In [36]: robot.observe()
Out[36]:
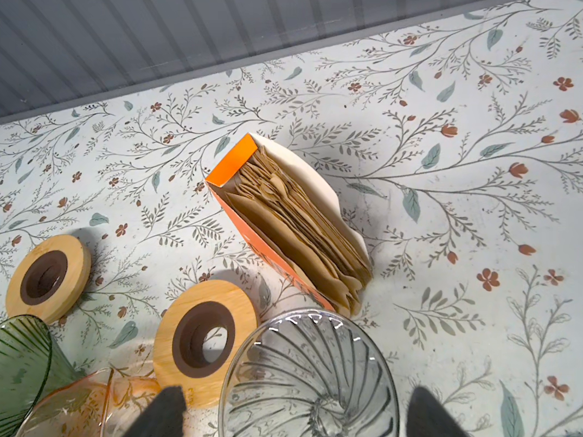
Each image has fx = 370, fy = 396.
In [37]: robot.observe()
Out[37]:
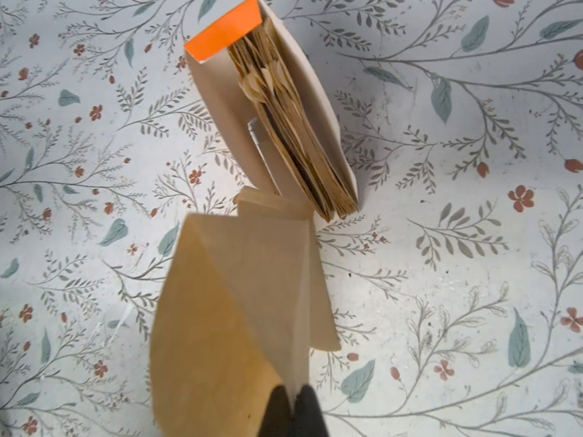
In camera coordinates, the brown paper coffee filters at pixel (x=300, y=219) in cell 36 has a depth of 28.5 cm.
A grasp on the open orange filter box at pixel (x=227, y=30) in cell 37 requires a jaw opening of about 6.7 cm.
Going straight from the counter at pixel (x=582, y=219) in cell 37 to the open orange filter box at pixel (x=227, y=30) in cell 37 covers 25.8 cm.
